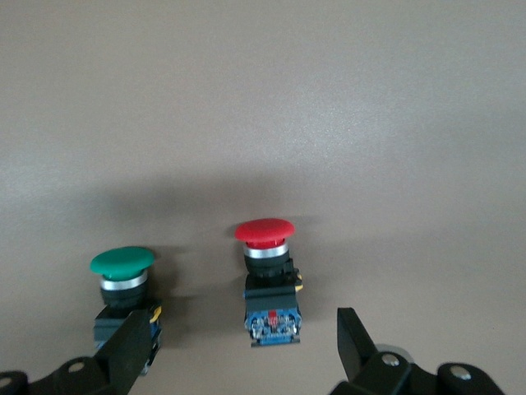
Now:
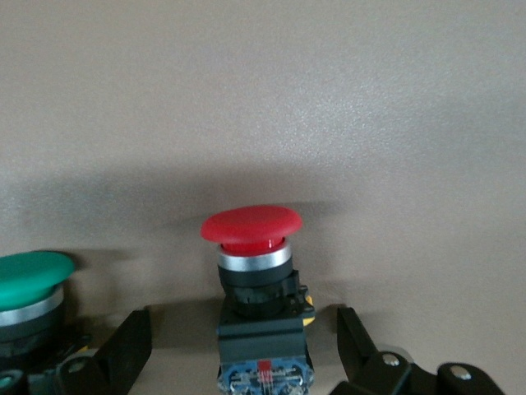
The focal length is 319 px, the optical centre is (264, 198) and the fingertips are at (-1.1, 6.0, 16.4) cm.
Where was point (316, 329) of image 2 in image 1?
[304, 297]
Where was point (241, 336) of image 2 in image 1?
[258, 297]
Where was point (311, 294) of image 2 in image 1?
[301, 273]
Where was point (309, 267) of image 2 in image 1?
[300, 257]
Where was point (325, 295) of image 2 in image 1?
[310, 275]
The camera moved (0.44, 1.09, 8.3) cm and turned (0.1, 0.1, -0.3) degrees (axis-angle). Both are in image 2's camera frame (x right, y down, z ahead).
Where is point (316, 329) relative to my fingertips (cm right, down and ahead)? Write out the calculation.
Same point in image 1: (304, 297)
Lens distortion: small
Without the rotation = (304, 297) rotated by (-0.1, -0.1, 0.3) degrees = (303, 298)
Parallax in y = 298 - 329 = -31 px
Pixels from centre = 298 - 198 = 100 px
Depth = (focal length × move down - pixels from centre × move ahead) / parallax = (319 × 1.09 - 100 × 8.3) / (-31) = (347.71 - 830) / (-31) = -482.29 / (-31) = 15.6 cm
Right of the camera = (x - centre x) × depth / focal length = (316 - 264) × 15.6 / 319 = 2.5 cm
Down from the camera = (y - centre y) × depth / focal length = (329 - 198) × 15.6 / 319 = 6.4 cm
Offset = (right, down, depth) - fingertips = (2.5, 6.4, 15.6) - (-1.1, 6.0, 16.4) = (3.6, 0.4, -0.8) cm
Between the fingers? maybe
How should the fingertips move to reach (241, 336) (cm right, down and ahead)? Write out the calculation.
Same point in image 1: (258, 297)
Lens distortion: small
Without the rotation = (258, 297) rotated by (-0.1, -0.1, 0.3) degrees = (257, 298)
Parallax in y = 298 - 336 = -38 px
Pixels from centre = 298 - 198 = 100 px
Depth = (focal length × move down - pixels from centre × move ahead) / parallax = (319 × 1.09 - 100 × 8.3) / (-38) = (347.71 - 830) / (-38) = -482.29 / (-38) = 12.7 cm
Right of the camera = (x - centre x) × depth / focal length = (241 - 264) × 12.7 / 319 = -0.9 cm
Down from the camera = (y - centre y) × depth / focal length = (336 - 198) × 12.7 / 319 = 5.5 cm
Offset = (right, down, depth) - fingertips = (-0.9, 5.5, 12.7) - (-1.1, 6.0, 16.4) = (0.2, -0.5, -3.7) cm
Between the fingers? maybe
